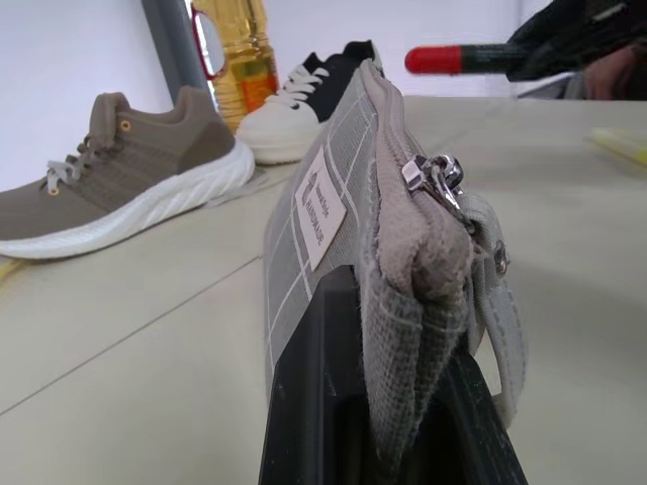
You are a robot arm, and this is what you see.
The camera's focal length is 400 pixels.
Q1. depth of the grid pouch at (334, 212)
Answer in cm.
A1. Around 13.0 cm.

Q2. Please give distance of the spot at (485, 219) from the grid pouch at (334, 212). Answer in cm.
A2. Roughly 6.9 cm.

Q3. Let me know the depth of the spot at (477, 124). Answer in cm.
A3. It's roughly 53.1 cm from the lens.

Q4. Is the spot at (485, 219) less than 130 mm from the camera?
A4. Yes

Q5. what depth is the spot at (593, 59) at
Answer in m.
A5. It's about 0.247 m away.

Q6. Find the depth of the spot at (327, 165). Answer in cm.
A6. 14.9 cm from the camera.

